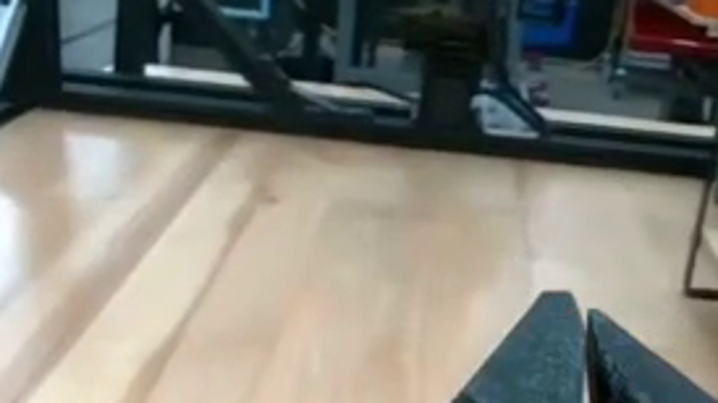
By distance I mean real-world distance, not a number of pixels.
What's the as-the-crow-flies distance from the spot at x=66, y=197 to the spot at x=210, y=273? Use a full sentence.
The spot at x=66, y=197 and the spot at x=210, y=273 are 15 centimeters apart.
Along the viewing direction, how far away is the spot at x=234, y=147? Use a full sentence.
In camera coordinates, the spot at x=234, y=147 has a depth of 71 centimeters.
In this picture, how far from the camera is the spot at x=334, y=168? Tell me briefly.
The depth of the spot at x=334, y=168 is 69 centimeters.
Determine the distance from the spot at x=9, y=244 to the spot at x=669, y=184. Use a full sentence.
The real-world distance between the spot at x=9, y=244 and the spot at x=669, y=184 is approximately 50 centimeters.
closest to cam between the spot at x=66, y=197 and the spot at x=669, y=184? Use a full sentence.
Of the spot at x=66, y=197 and the spot at x=669, y=184, the camera is closer to the spot at x=66, y=197.
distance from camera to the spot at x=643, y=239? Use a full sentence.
The distance between the camera and the spot at x=643, y=239 comes out to 59 centimeters.
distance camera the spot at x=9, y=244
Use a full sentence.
The spot at x=9, y=244 lies at roughly 53 centimeters from the camera.
